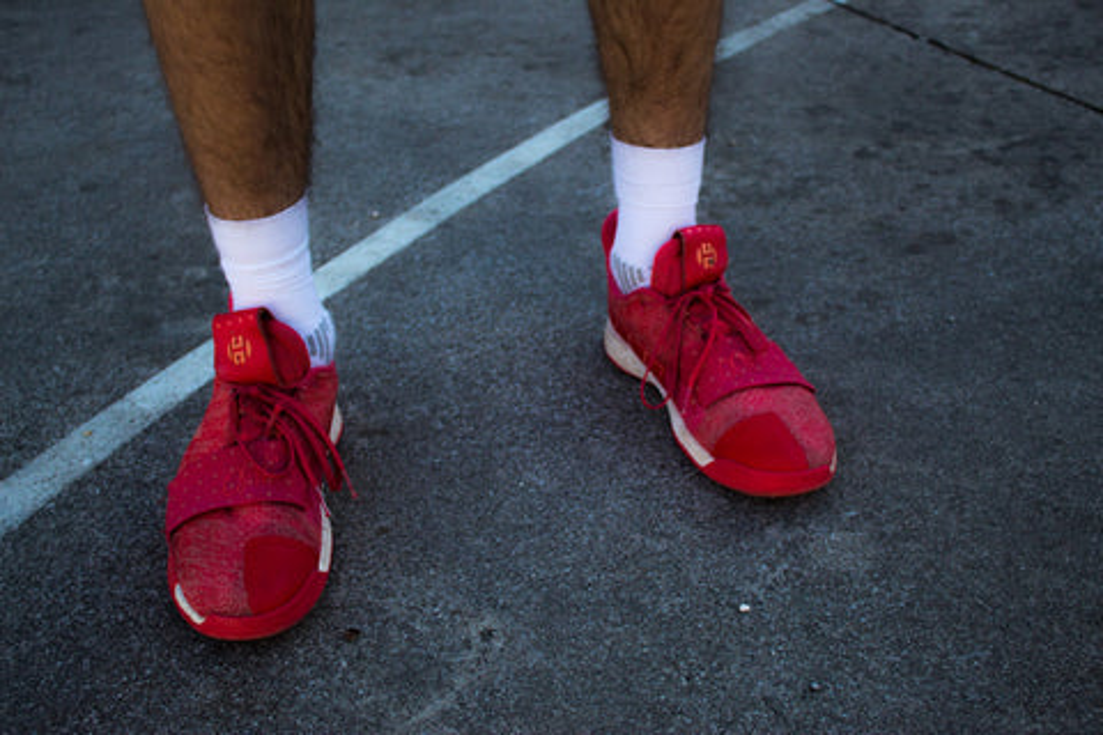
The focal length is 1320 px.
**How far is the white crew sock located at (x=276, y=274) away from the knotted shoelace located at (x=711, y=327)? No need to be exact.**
32 cm

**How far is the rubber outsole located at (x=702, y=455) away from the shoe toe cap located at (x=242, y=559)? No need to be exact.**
34 cm

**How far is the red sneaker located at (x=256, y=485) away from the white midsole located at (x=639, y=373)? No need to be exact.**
34 cm

